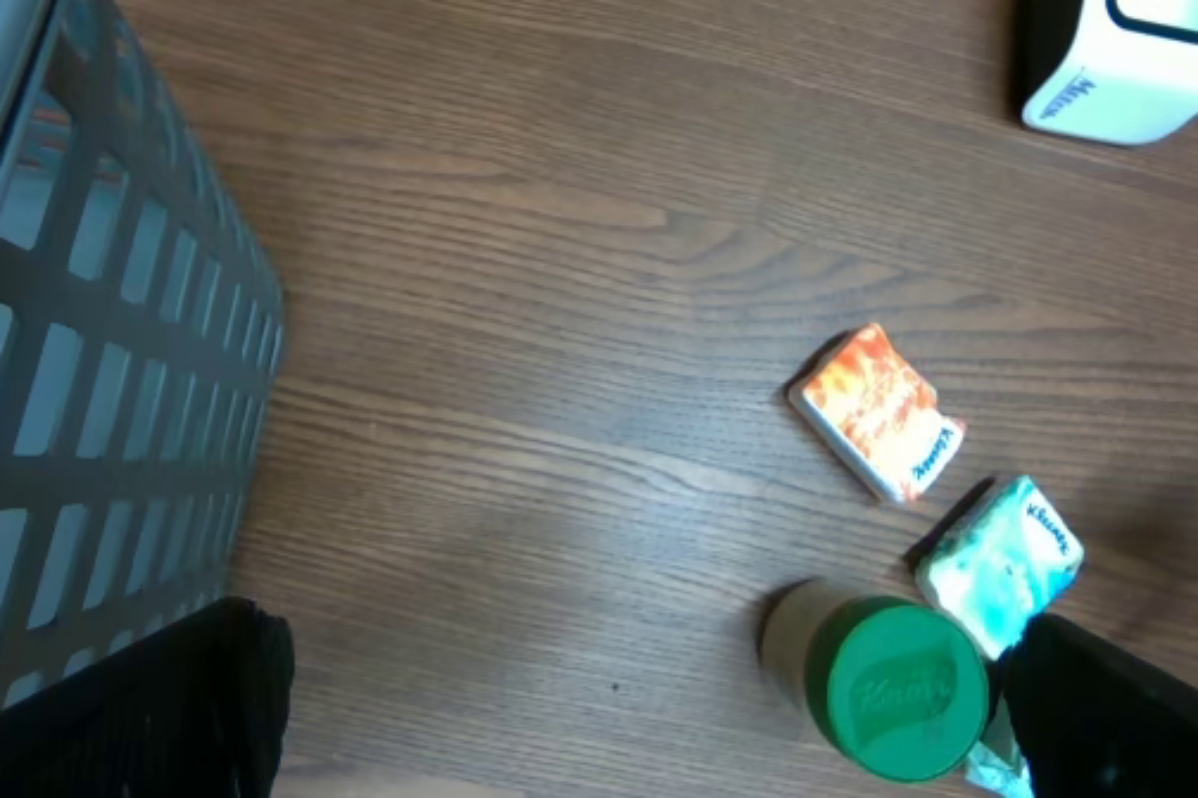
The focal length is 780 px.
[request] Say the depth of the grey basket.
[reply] approx. 15.5 centimetres
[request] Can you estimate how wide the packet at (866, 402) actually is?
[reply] approx. 5.4 centimetres
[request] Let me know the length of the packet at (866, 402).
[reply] approx. 7.8 centimetres
